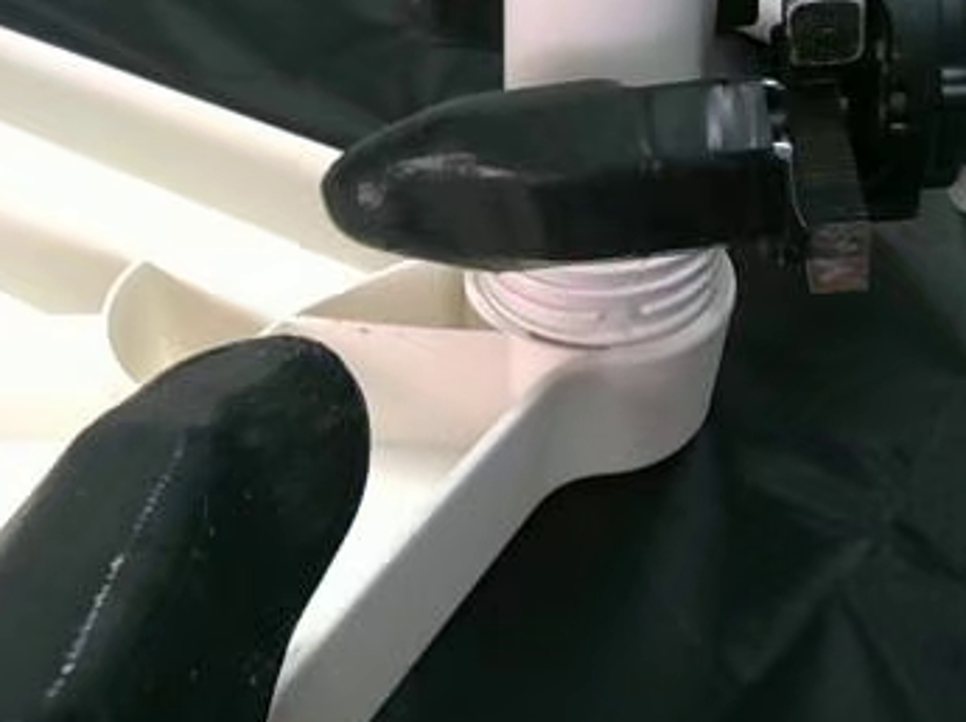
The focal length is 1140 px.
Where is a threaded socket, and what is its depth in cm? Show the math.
Position in the image: (597, 323)
Edge pixels: (479, 315), (732, 292)
Size in pixels = sqrt((732 - 479)^2 + (315 - 292)^2) = 254 px
Physical size: about 4.7 cm
Distance = focal length * physical size / size in pixels = 1140 * 4.7 / 254 = 21.1 cm
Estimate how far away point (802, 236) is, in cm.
14.9
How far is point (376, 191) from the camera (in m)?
0.15
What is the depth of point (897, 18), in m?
0.16
